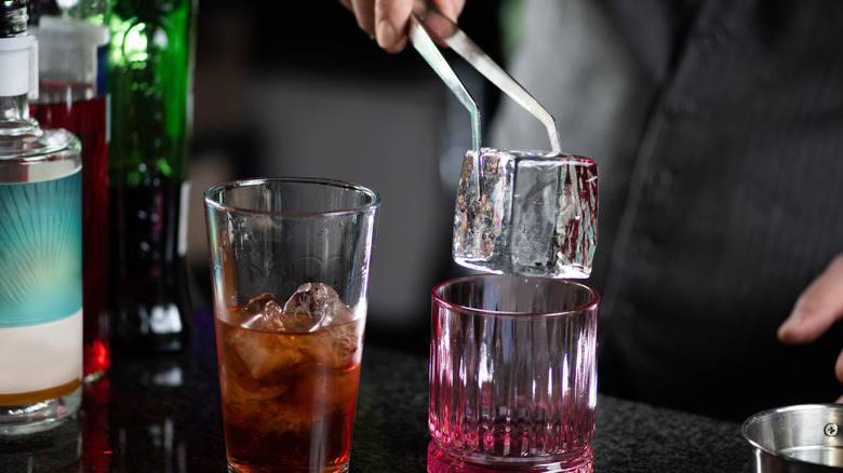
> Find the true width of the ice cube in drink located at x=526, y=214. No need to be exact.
0.06 meters
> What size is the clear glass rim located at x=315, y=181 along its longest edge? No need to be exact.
0.09 meters
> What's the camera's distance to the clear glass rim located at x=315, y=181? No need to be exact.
0.77 meters
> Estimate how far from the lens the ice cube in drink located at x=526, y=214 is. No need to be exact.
0.73 meters
